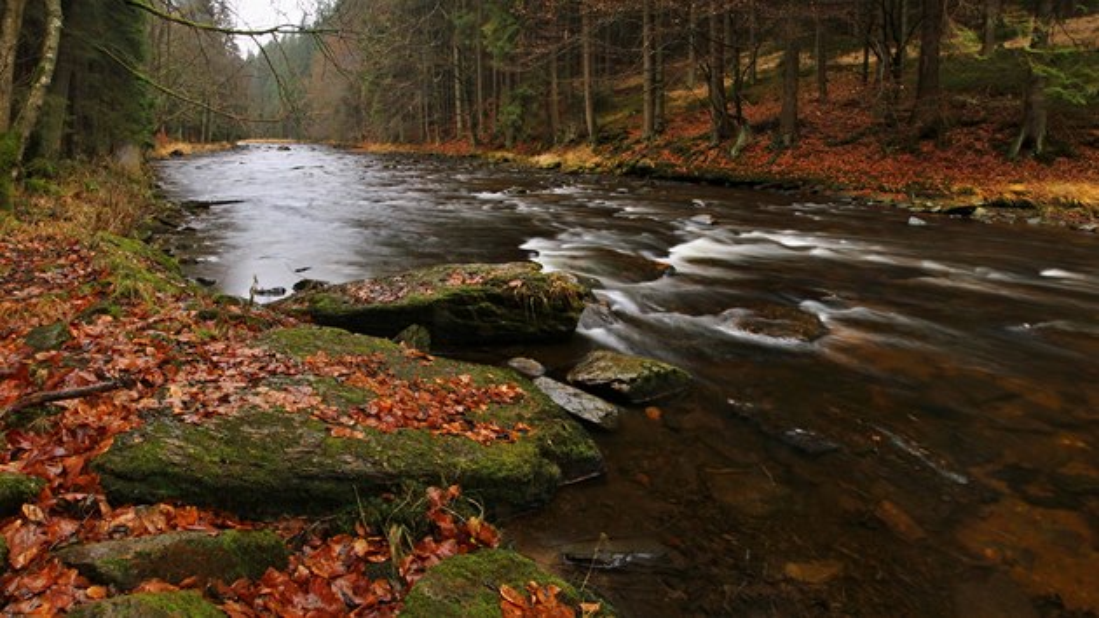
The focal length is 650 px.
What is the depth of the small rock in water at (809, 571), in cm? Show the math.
Endpoints: (783, 572), (843, 572)
Physical span ≈ 34.4 cm
Span in pixels = 843 - 783 = 60 px
Depth = focal length × physical span / span in pixels = 650 × 34.4 / 60 = 372.7 cm
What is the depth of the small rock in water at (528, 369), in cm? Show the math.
Endpoints: (510, 358), (545, 375)
Physical span ≈ 38.6 cm
Span in pixels = √((545 - 510)² + (375 - 358)²) = 39 px
Depth = focal length × physical span / span in pixels = 650 × 38.6 / 39 = 643.3 cm
